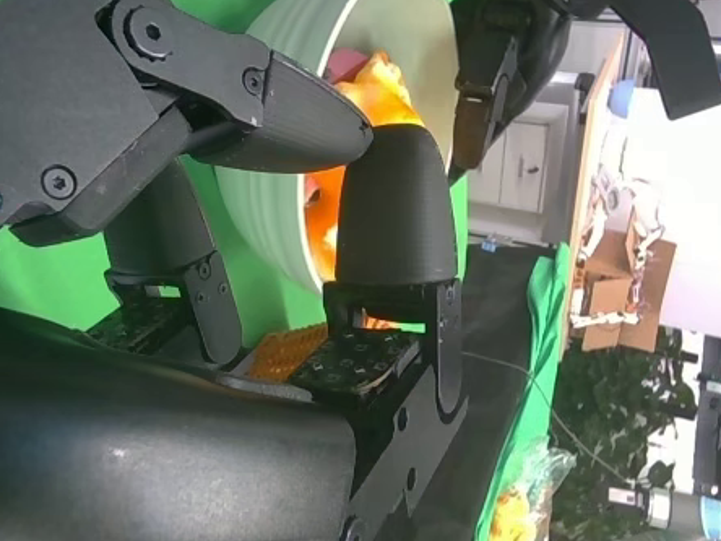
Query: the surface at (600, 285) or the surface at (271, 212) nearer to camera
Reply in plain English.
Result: Going with the surface at (271, 212).
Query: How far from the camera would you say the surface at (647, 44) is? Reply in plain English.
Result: Somewhere near 36.2 cm.
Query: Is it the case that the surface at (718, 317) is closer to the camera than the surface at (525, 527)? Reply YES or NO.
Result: NO
